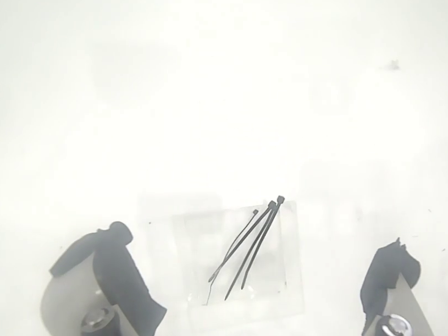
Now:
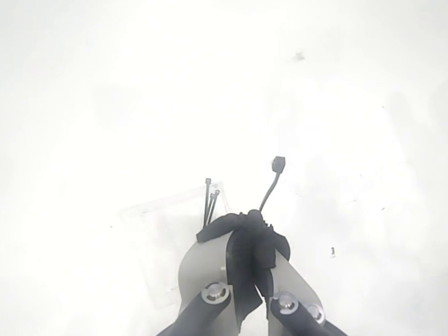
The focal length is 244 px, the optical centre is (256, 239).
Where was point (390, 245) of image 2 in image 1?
[441, 288]
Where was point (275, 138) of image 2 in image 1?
[349, 154]
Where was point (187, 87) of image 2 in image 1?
[266, 79]
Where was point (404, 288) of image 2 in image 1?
[445, 335]
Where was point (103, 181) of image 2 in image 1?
[154, 170]
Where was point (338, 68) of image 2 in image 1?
[431, 89]
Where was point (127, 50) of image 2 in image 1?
[208, 24]
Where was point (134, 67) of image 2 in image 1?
[212, 45]
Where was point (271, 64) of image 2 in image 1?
[362, 71]
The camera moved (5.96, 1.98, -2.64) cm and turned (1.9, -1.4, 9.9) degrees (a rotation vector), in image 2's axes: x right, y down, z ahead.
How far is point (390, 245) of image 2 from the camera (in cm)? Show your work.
Same point in image 1: (441, 288)
Lens distortion: small
With the camera's turn undone = (441, 288) rotated by (-1.9, 1.4, -9.9) degrees = (458, 263)
Parallax in x = 458 - 390 = 68 px
Pixels from centre = 458 - 256 = 202 px
Depth = (focal length · move right - pixels from centre · move ahead) / parallax = (244 · 5.96 - 202 · (-2.64)) / 68 = (1454.24 - (-533.28)) / 68 = 1987.52 / 68 = 29.2 cm
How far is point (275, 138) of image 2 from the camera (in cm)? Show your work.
Same point in image 1: (349, 154)
Lens distortion: small
With the camera's turn undone = (349, 154) rotated by (-1.9, 1.4, -9.9) degrees = (339, 147)
Parallax in x = 339 - 275 = 64 px
Pixels from centre = 339 - 256 = 83 px
Depth = (focal length · move right - pixels from centre · move ahead) / parallax = (244 · 5.96 - 83 · (-2.64)) / 64 = (1454.24 - (-219.12)) / 64 = 1673.36 / 64 = 26.1 cm
